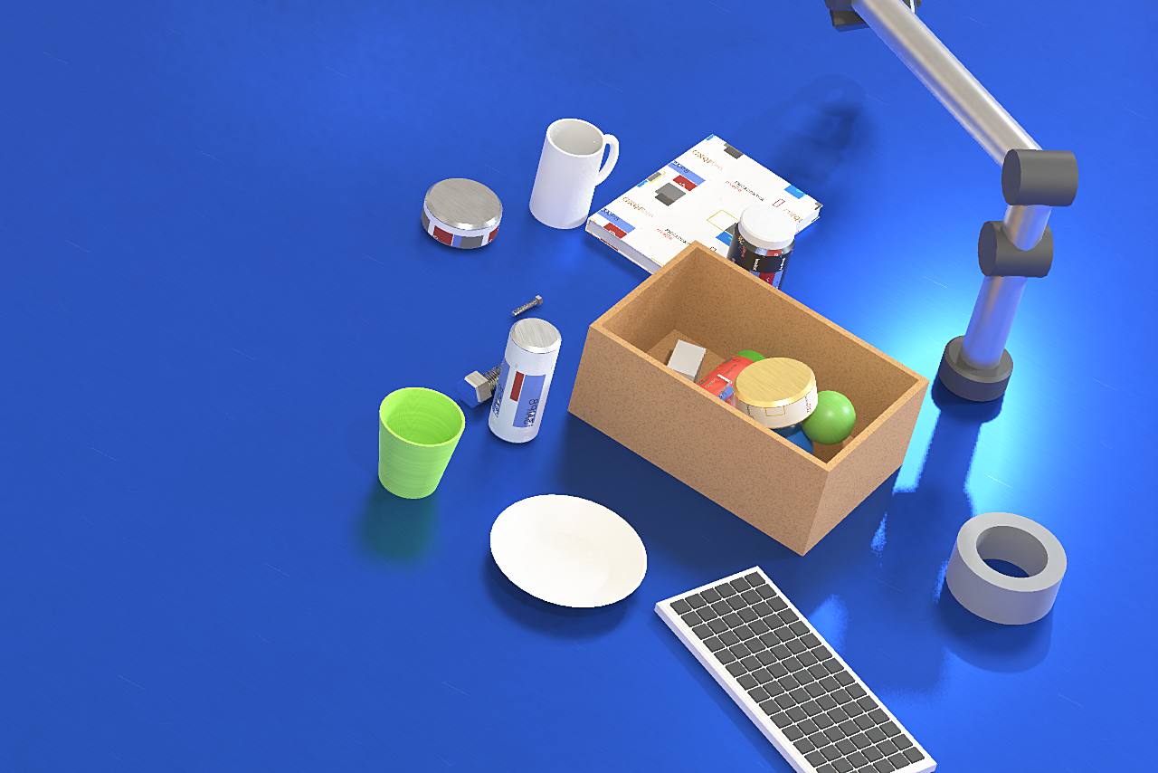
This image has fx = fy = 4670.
Tell me the distance between the spot at [507, 396] and the ball near [830, 419].
(A) 19 centimetres
(B) 33 centimetres
(C) 11 centimetres
(B) 33 centimetres
How far away from the viewer does the keyboard near [790, 679] sit?
(A) 118 centimetres
(B) 464 centimetres
(C) 294 centimetres
(D) 186 centimetres
(B) 464 centimetres
How far from the book near [695, 205] is the spot at [980, 370]?
(A) 38 centimetres
(B) 18 centimetres
(A) 38 centimetres
